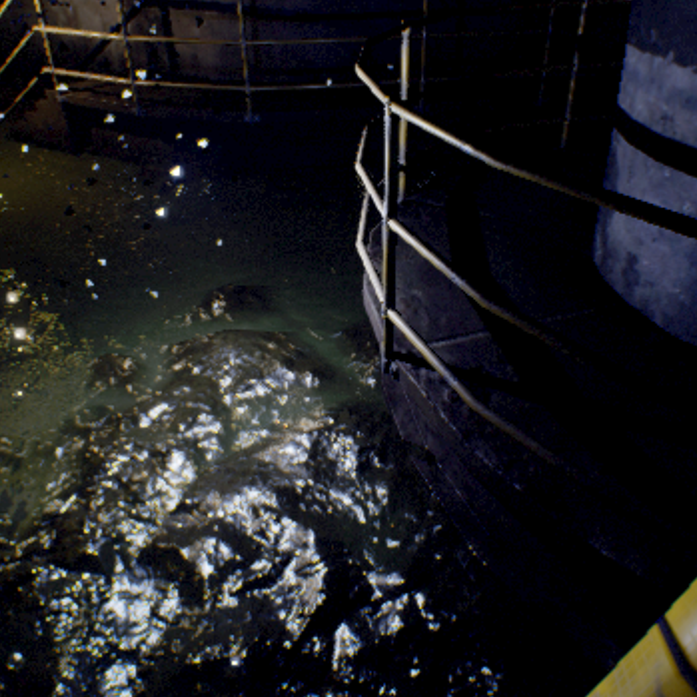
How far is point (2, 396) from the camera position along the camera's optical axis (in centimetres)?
420

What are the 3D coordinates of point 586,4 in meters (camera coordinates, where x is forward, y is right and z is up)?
(4.80, 1.92, 2.78)

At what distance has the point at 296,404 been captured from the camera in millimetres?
4082

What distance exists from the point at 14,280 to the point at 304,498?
358cm

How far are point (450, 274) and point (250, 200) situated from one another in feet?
16.9

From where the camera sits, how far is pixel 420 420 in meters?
3.68

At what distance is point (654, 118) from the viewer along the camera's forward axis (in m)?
2.95

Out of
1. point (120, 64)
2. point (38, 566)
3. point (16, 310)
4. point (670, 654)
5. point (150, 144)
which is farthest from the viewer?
point (120, 64)

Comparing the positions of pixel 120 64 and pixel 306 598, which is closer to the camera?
pixel 306 598

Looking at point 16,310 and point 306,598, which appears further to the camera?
point 16,310

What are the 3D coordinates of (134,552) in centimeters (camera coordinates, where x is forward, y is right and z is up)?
(329, -104, -96)

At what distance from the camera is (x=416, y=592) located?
2.89 meters

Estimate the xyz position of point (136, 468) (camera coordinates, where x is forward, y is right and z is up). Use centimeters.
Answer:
(357, -114, -61)

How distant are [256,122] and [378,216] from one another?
1646mm

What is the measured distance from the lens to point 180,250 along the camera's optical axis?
6131 mm

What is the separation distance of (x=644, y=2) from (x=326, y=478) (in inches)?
113

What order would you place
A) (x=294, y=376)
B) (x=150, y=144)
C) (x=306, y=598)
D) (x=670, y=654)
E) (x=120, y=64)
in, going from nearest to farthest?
(x=670, y=654)
(x=306, y=598)
(x=294, y=376)
(x=150, y=144)
(x=120, y=64)

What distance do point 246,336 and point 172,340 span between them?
28.2 inches

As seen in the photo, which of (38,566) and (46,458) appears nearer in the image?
(38,566)

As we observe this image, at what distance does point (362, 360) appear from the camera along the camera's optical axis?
435 cm

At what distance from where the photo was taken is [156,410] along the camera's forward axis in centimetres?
392

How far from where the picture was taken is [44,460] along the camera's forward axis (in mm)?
3750

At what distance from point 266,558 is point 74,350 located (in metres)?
2.38
